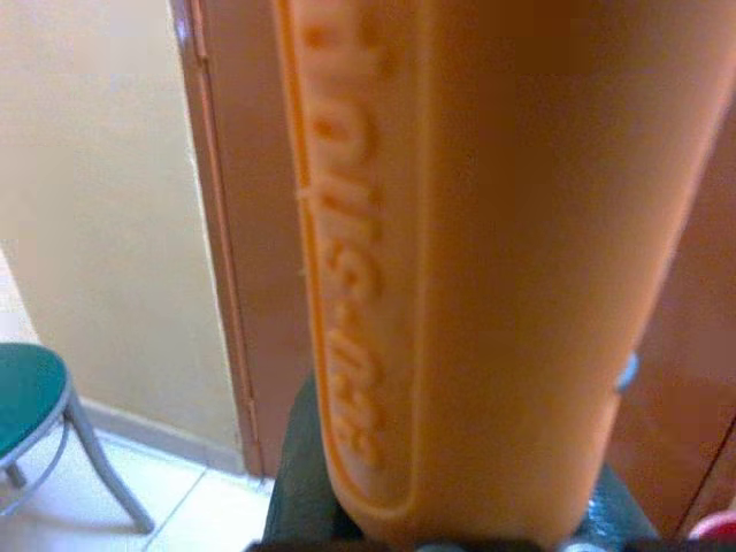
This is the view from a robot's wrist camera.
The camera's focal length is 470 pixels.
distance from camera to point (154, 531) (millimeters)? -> Around 857 mm.
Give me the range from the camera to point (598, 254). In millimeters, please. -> 45 mm.
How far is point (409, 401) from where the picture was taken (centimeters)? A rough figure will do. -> Around 6 cm.
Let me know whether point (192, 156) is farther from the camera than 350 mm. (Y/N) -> Y
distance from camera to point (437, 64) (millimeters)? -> 39 mm.
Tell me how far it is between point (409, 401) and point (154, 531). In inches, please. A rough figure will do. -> I'd say 40 in.
